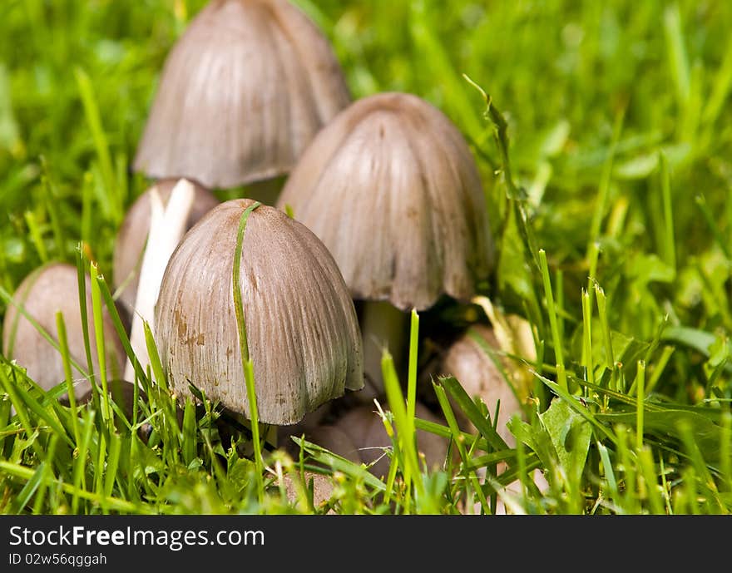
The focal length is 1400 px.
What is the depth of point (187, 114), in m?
0.377
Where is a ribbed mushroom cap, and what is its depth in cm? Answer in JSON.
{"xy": [273, 316], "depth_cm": 29.3}
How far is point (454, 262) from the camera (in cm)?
34.7
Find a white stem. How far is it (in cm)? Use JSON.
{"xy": [158, 262], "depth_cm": 33.9}
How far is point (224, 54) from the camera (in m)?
0.377
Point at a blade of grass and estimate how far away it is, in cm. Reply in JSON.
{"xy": [244, 349], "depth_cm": 29.0}
